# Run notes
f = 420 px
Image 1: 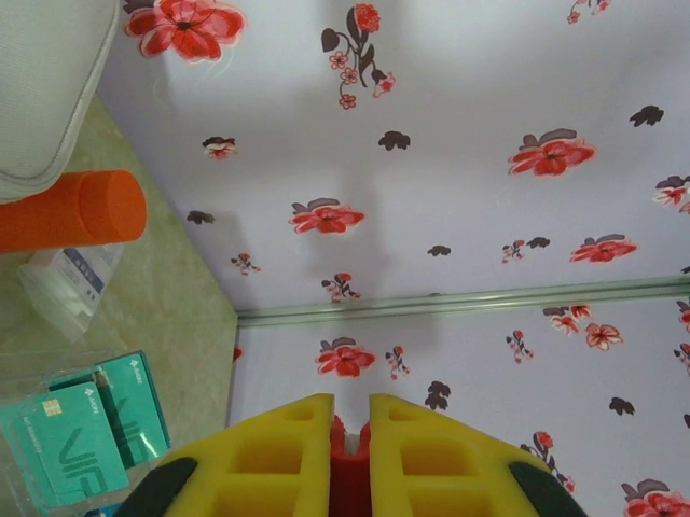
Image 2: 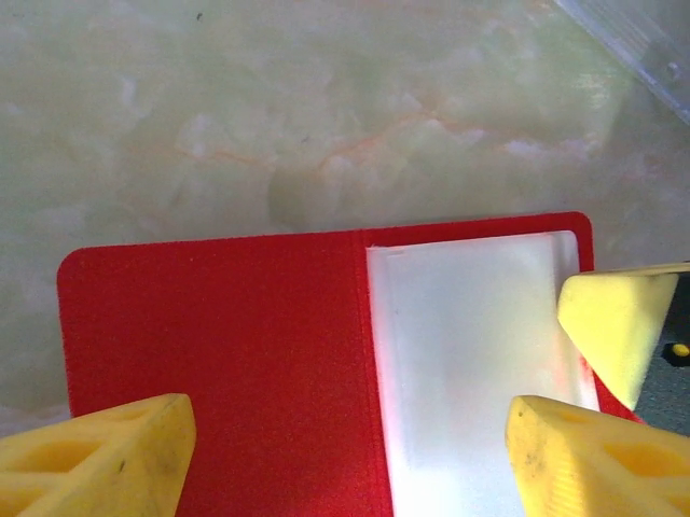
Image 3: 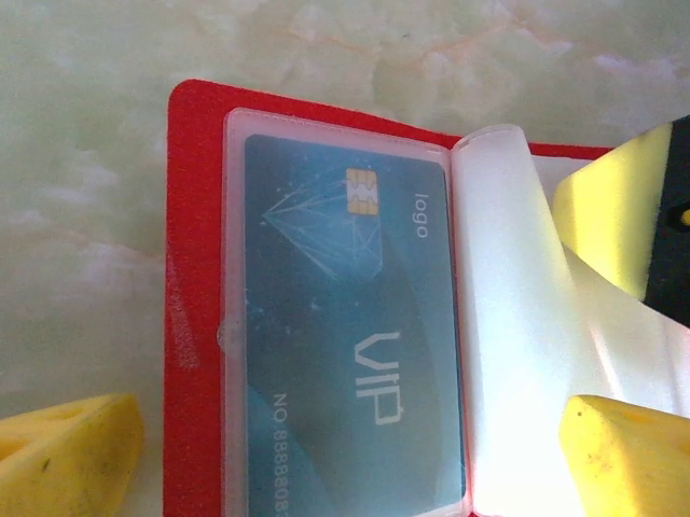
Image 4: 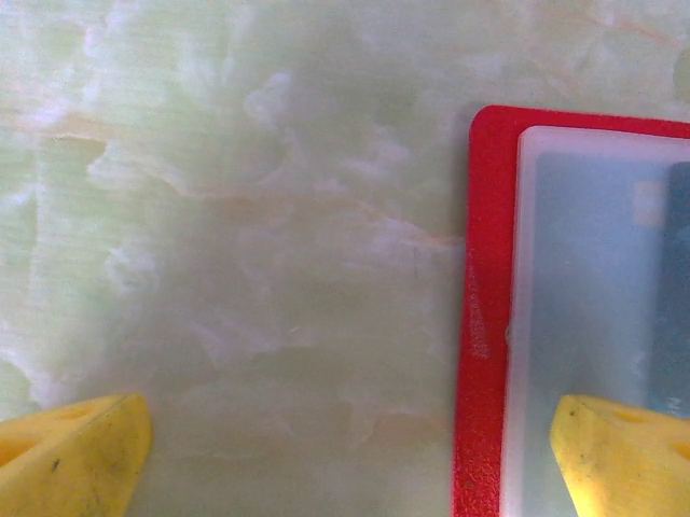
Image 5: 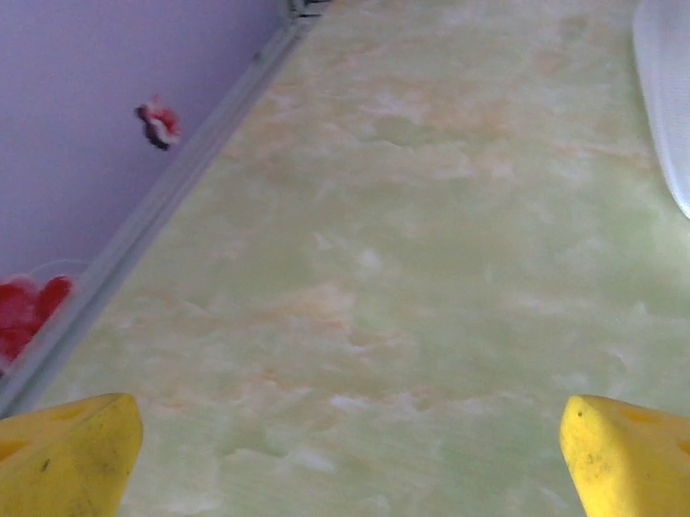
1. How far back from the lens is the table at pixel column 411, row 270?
20.2cm.
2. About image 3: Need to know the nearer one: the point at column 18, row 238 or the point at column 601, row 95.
The point at column 18, row 238.
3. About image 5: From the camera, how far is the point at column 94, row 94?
29.3cm.
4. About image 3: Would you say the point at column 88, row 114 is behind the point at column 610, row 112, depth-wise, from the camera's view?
No.
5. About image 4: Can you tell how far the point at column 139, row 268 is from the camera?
9.9cm.
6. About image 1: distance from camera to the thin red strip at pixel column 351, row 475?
6.6cm.
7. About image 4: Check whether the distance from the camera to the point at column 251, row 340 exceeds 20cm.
No.
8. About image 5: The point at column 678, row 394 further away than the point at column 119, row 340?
No.
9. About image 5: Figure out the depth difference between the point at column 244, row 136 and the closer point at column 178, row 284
6.7cm.
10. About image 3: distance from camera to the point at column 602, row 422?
8.0cm.
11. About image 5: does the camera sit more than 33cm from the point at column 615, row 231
No.
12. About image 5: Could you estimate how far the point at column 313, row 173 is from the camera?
25.7cm.
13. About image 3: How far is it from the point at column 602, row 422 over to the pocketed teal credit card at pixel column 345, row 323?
5.4cm.
